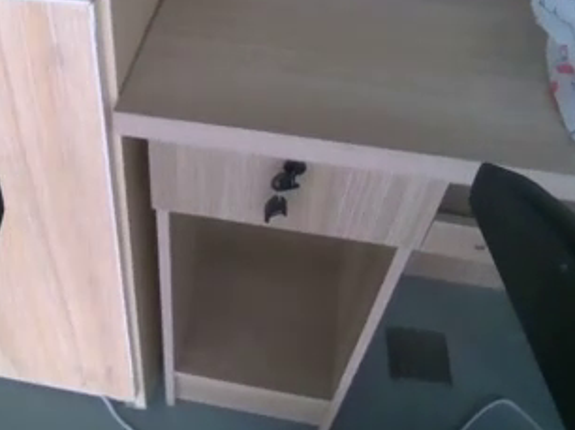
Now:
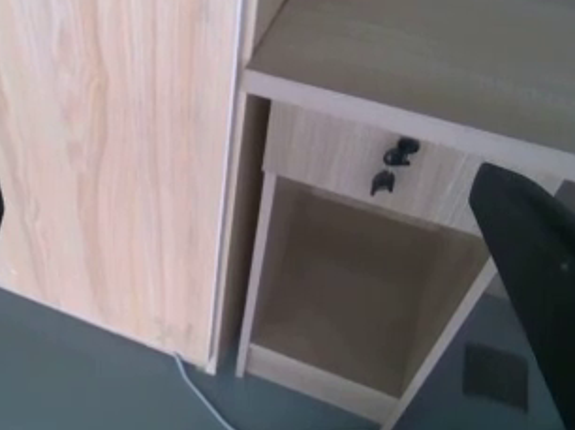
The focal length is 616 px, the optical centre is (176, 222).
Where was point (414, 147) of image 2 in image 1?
[300, 169]
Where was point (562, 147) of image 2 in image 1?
[442, 152]
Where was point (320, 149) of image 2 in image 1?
[207, 180]
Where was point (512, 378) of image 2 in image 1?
[432, 355]
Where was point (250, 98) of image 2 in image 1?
[126, 140]
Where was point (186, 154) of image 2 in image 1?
[70, 203]
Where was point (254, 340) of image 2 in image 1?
[179, 369]
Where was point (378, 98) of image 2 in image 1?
[256, 125]
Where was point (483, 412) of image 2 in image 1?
[411, 394]
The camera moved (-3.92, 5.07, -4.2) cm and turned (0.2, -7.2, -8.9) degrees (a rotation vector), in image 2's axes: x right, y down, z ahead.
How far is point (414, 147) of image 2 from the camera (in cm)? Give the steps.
In image 1: (300, 169)
Lens distortion: small
Without the rotation = (300, 169) rotated by (-0.2, 7.2, 8.9) degrees = (390, 196)
Shift in y = 196 - 147 = 49 px
Pixels from centre = 196 - 222 = -26 px
Depth = (focal length * move down - pixels from centre * move ahead) / shift = (616 * 5.07 - (-26) * (-4.2)) / 49 = (3123.12 - 109.2) / 49 = 3013.92 / 49 = 61.5 cm
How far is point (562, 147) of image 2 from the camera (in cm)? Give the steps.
In image 1: (442, 152)
Lens distortion: small
Without the rotation = (442, 152) rotated by (-0.2, 7.2, 8.9) degrees = (548, 201)
Shift in y = 201 - 147 = 54 px
Pixels from centre = 201 - 222 = -21 px
Depth = (focal length * move down - pixels from centre * move ahead) / shift = (616 * 5.07 - (-21) * (-4.2)) / 54 = (3123.12 - 88.2) / 54 = 3034.92 / 54 = 56.2 cm
